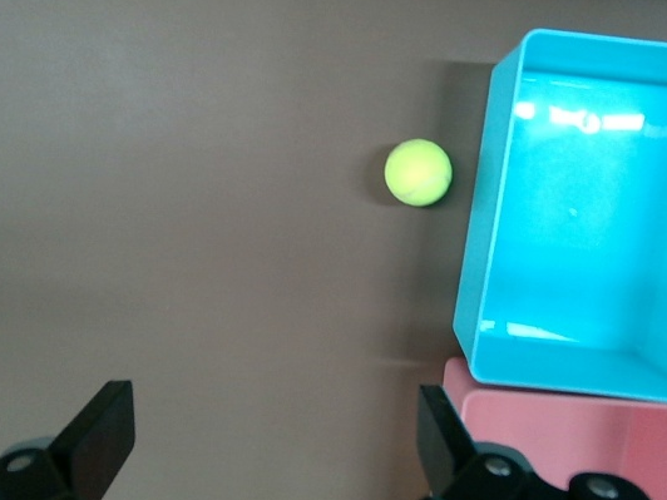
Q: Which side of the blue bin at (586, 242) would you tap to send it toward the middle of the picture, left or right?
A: Right
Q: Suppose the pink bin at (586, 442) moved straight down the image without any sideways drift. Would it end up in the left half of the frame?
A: No
